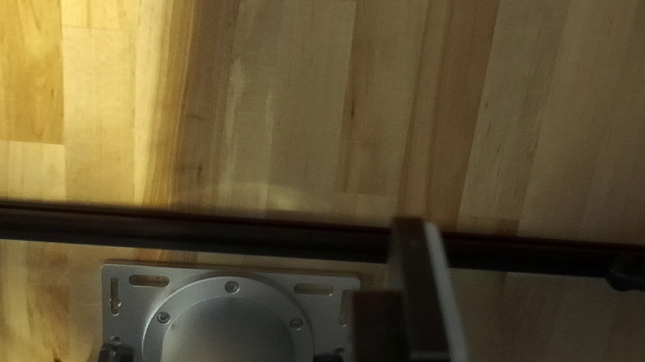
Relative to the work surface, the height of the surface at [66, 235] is 16 mm.
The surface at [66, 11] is 0 mm above the work surface.
